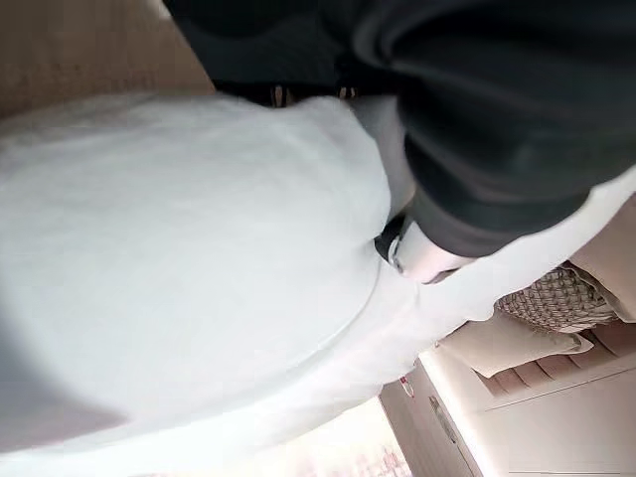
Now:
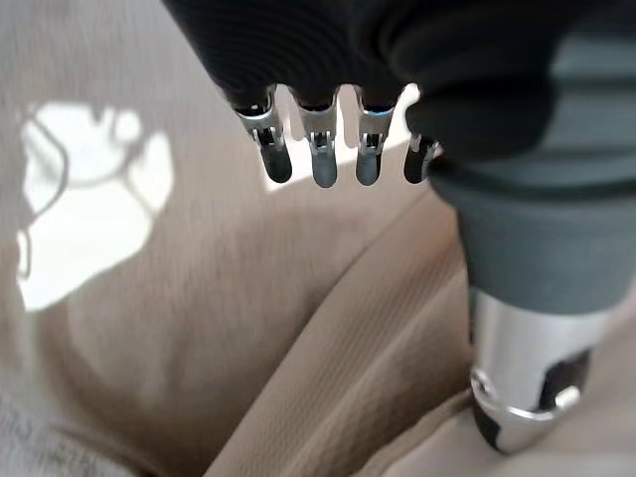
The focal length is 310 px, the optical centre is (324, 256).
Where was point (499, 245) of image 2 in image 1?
on the gripper
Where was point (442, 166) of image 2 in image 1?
on the gripper
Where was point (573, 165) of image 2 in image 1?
moved
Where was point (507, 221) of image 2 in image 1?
on the gripper
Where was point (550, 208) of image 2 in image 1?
moved
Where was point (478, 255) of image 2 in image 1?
on the gripper
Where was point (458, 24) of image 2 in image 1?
on the gripper
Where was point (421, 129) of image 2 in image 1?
on the gripper
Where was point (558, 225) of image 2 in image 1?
moved
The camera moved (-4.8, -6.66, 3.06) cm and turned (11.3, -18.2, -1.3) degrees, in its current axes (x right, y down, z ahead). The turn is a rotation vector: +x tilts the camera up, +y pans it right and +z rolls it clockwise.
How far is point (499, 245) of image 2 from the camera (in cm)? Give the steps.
Match in image 1: it moves with the camera, so can't triangulate
Depth by eye ~ 6.3 cm
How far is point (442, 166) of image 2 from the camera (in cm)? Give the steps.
Match in image 1: it moves with the camera, so can't triangulate
Depth by eye ~ 6.3 cm
